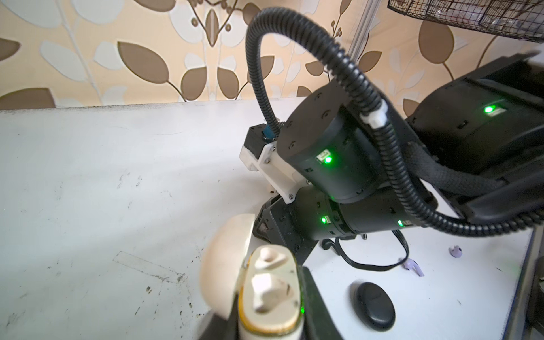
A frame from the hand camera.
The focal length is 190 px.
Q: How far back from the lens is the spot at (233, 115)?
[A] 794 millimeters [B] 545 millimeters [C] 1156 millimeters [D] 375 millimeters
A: B
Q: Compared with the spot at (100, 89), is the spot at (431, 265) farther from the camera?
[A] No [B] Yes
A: A
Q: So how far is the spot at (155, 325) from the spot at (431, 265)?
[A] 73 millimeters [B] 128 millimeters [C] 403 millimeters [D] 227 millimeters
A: C
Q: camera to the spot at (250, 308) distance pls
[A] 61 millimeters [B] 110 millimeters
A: A
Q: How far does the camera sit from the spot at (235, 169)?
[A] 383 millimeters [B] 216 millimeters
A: A
